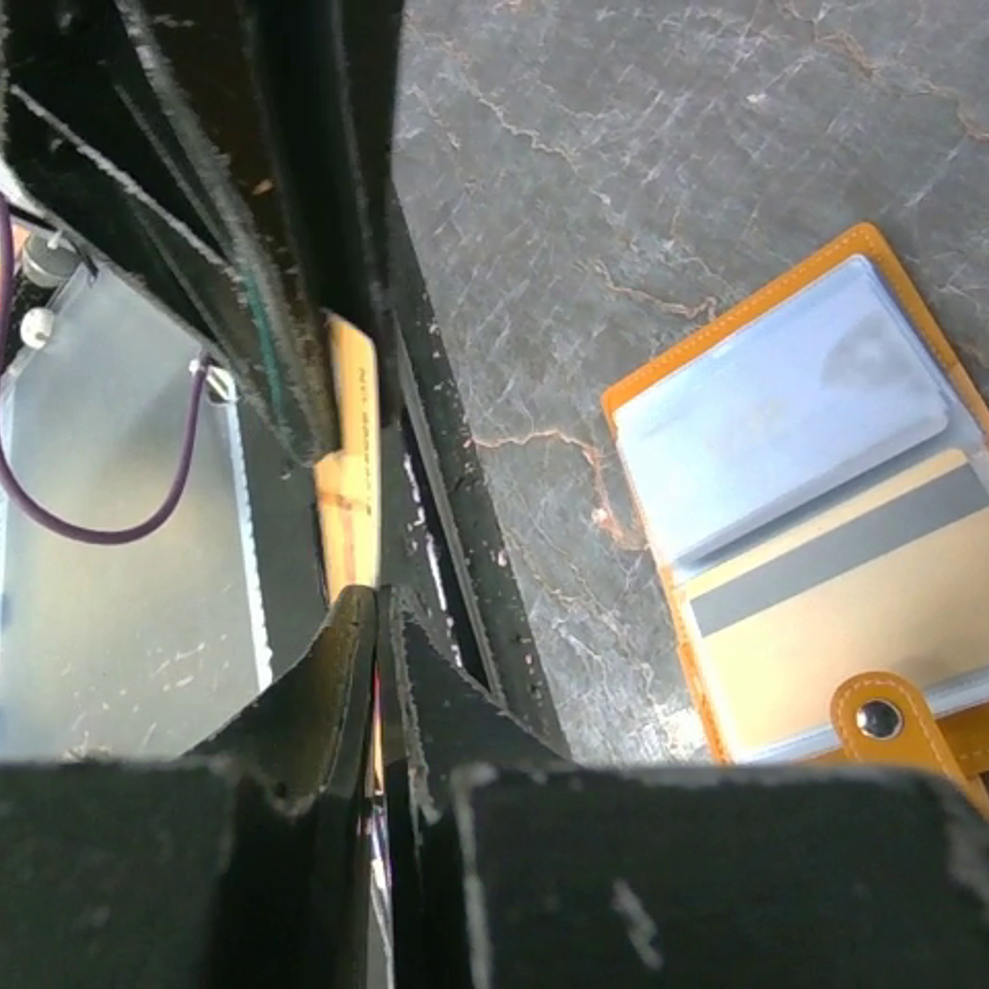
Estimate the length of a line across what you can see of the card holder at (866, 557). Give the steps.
Actual span ≈ 15.5 cm
Edge pixels: (701, 332), (966, 772)
Apparent span = √((966 − 701)² + (772 − 332)²) = 514 px
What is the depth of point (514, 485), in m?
0.359
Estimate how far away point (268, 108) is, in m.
0.126
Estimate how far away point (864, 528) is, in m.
0.242
